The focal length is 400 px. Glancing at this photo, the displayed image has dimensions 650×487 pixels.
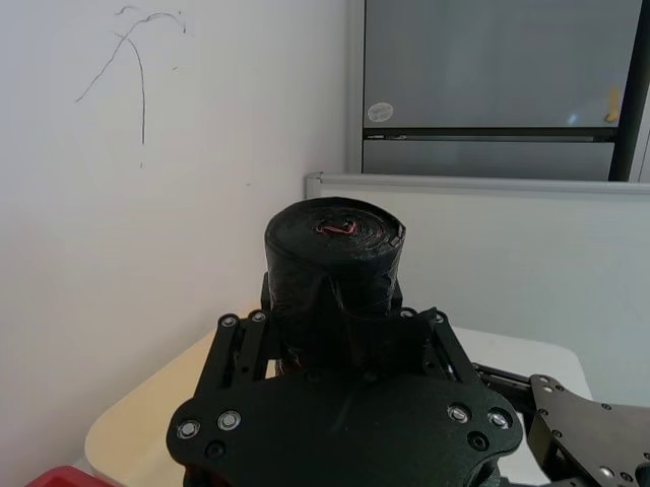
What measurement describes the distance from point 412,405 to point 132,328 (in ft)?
1.44

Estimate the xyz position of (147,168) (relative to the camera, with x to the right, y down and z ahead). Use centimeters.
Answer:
(-20.7, -9.2, 46.4)

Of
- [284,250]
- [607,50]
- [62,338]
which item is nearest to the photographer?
[284,250]

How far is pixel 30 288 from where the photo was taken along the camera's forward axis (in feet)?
1.16

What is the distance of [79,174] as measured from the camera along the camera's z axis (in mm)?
386

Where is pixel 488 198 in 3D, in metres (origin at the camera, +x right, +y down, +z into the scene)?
(0.300, -0.092, 0.738)

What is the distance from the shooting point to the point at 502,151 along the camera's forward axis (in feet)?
3.36

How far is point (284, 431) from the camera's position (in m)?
0.10

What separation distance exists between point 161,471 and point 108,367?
0.16m

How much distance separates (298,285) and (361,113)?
3.338 ft

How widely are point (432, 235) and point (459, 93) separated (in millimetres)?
449

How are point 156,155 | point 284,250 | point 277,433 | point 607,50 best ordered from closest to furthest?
point 277,433 → point 284,250 → point 156,155 → point 607,50

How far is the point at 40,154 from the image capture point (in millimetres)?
351

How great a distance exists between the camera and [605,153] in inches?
37.78

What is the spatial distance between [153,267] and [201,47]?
296 mm

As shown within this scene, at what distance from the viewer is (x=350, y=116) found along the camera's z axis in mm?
1075

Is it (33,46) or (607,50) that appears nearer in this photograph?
(33,46)

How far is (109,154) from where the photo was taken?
1.362 ft

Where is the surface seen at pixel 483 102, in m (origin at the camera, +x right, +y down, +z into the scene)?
(0.400, -0.367, 1.006)

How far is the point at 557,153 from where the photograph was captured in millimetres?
989

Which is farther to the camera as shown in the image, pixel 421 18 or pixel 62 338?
pixel 421 18

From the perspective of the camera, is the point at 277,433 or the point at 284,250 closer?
the point at 277,433

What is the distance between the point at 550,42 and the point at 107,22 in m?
0.96
